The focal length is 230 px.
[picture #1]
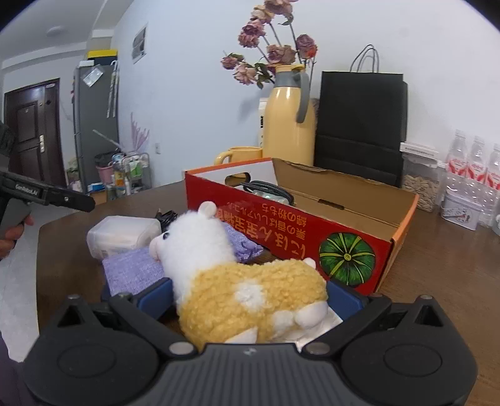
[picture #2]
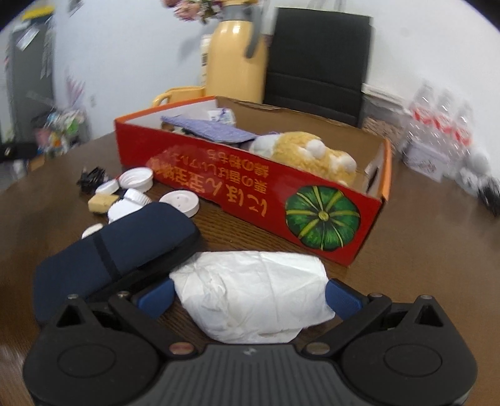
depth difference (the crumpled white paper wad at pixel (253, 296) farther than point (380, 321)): 44mm
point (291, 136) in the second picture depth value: 214mm
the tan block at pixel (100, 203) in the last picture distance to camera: 202mm
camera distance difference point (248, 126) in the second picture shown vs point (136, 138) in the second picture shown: 170mm
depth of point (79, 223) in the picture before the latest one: 364mm
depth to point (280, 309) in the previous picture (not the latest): 108mm
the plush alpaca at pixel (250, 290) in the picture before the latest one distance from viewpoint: 106mm
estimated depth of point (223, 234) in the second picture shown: 203mm
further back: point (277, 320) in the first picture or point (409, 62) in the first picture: Point (409, 62) in the first picture
